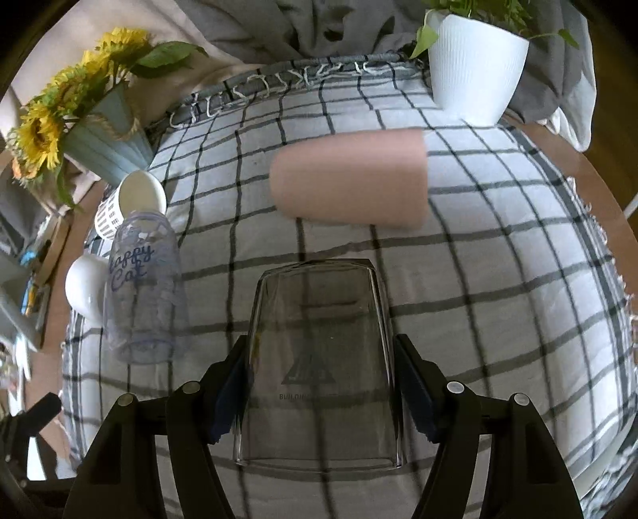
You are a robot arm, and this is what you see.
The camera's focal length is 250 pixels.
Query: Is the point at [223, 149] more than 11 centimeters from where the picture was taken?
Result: yes
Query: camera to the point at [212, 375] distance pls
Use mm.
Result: Estimated at 78 millimeters.
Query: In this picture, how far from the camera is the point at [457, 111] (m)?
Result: I'd say 0.244 meters.
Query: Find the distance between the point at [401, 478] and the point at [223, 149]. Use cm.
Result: Estimated: 38.6 centimeters.
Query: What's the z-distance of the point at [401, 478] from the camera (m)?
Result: 0.110 meters or so.
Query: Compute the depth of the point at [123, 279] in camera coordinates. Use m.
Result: 0.125 meters.
